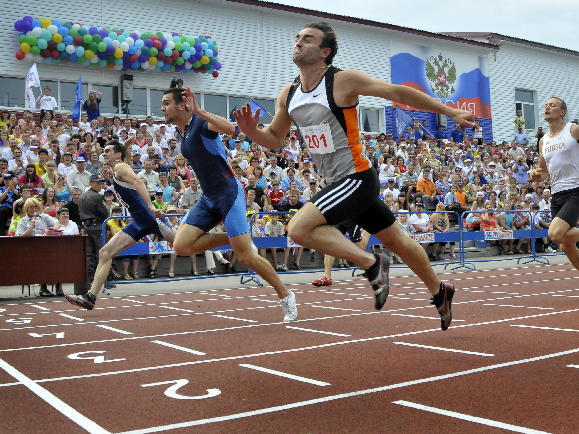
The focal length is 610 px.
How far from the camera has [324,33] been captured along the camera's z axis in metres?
4.74

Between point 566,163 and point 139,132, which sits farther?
point 139,132

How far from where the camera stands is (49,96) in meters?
19.3

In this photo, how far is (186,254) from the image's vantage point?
6.62 m

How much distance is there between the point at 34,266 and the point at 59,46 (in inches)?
510

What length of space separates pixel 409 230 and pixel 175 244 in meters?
8.85

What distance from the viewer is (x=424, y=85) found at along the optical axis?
1200 inches

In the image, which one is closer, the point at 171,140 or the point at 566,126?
the point at 566,126

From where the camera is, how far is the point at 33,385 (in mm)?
3944

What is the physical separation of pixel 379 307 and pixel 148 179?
35.2 feet

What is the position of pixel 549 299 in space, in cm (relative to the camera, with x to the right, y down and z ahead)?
(341, 109, 800)

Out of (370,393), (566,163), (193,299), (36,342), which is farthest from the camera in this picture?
(193,299)

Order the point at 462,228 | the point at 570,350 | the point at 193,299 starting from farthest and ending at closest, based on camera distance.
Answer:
the point at 462,228 → the point at 193,299 → the point at 570,350

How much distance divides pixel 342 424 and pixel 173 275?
10.4 m

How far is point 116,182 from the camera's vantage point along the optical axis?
7.88 metres

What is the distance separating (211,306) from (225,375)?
4.32m

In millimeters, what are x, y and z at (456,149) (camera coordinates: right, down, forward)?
(6630, -2685, 24163)

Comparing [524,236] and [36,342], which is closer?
[36,342]

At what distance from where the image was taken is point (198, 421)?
309cm

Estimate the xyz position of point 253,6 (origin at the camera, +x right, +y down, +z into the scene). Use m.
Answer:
(-1.50, -8.78, 25.41)

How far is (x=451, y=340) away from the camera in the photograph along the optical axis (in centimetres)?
519

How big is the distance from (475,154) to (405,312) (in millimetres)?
18152

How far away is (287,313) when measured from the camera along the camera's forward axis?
658 centimetres
